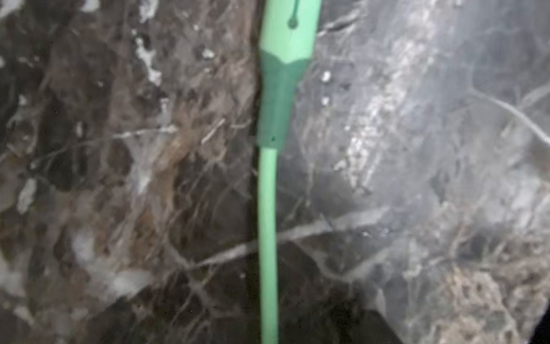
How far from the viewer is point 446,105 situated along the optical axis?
0.309 ft

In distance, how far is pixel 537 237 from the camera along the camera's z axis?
104 millimetres

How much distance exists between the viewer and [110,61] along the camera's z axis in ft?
0.281

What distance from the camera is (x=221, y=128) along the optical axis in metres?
0.092

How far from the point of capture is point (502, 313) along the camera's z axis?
0.109 m

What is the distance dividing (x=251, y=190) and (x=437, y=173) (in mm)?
41

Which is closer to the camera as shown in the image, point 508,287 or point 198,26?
point 198,26

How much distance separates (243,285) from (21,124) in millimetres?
59

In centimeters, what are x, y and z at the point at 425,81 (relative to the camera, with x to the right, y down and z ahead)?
(3.2, -1.9, 9.3)

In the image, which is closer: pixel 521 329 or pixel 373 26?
pixel 373 26

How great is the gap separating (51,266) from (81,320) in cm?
1.4

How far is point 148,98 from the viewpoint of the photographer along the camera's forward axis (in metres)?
0.088

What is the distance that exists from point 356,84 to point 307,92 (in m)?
0.011

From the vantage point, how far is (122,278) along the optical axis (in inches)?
3.89

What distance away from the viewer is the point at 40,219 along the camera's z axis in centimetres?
9.4

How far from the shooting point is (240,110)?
0.091m

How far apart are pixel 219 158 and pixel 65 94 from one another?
0.116 ft

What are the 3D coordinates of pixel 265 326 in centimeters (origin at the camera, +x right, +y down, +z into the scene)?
(-0.3, 3.1, 10.2)

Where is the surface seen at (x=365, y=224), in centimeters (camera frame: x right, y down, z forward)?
(2.0, 1.0, 10.0)

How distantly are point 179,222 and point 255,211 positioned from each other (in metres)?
0.017
